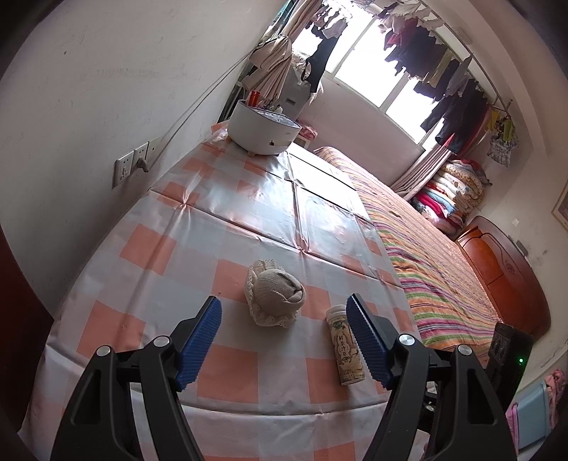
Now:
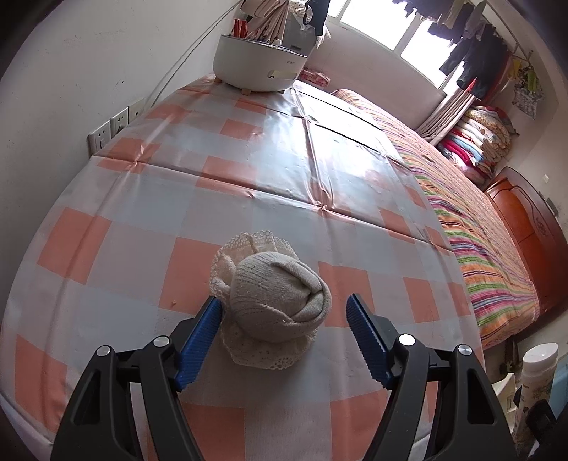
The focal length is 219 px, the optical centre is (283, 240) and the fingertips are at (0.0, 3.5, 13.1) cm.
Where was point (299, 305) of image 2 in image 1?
[290, 293]
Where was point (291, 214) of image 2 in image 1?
[282, 253]
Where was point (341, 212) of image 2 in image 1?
[313, 255]
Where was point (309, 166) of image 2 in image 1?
[295, 222]
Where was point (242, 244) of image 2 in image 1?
[259, 266]
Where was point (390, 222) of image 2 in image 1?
[348, 264]
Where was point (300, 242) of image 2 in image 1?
[287, 269]
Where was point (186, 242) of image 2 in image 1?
[225, 262]
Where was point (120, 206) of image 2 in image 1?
[180, 233]
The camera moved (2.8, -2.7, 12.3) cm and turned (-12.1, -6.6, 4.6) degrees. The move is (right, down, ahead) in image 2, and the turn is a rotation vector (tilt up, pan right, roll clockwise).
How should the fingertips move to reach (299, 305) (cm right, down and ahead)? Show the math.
In image 1: (290, 293)
Lens distortion: small
Without the rotation = (290, 293) rotated by (12.1, 6.6, -4.6) degrees = (317, 244)
Parallax in y = 244 - 305 = -61 px
Pixels from centre = 244 - 240 = 4 px
Depth = (focal length * move down - pixels from centre * move ahead) / parallax = (219 * (-2.7) - 4 * 12.3) / (-61) = (-591.3 - 49.2) / (-61) = -640.5 / (-61) = 10.5 cm
Right of the camera = (x - centre x) * depth / focal length = (299 - 283) * 10.5 / 219 = 0.8 cm
Down from the camera = (y - centre y) * depth / focal length = (305 - 240) * 10.5 / 219 = 3.1 cm
Offset = (right, down, depth) - fingertips = (0.8, 3.1, 10.5) - (0.0, 3.5, 13.1) = (0.8, -0.4, -2.6) cm
Would the fingertips close on that exact spot? yes
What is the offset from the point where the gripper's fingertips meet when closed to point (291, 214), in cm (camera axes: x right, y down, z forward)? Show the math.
In image 1: (282, 253)
Lens distortion: small
Without the rotation = (282, 253) rotated by (12.1, 6.6, -4.6) degrees = (307, 205)
Parallax in x = 307 - 291 = 16 px
Pixels from centre = 307 - 283 = 24 px
Depth = (focal length * move right - pixels from centre * move ahead) / parallax = (219 * 2.8 - 24 * 12.3) / 16 = (613.2 - 295.2) / 16 = 318 / 16 = 19.9 cm
Right of the camera = (x - centre x) * depth / focal length = (291 - 283) * 19.9 / 219 = 0.7 cm
Down from the camera = (y - centre y) * depth / focal length = (214 - 240) * 19.9 / 219 = -2.4 cm
Offset = (right, down, depth) - fingertips = (0.7, -2.4, 19.9) - (0.0, 3.5, 13.1) = (0.7, -5.9, 6.8) cm
Would the fingertips close on that exact spot? no
